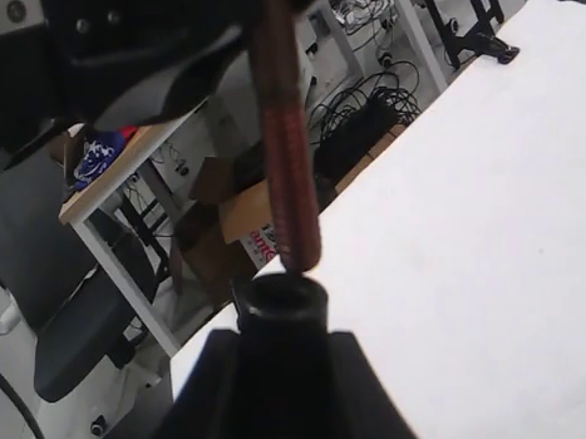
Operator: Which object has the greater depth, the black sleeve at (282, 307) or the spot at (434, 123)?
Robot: spot at (434, 123)
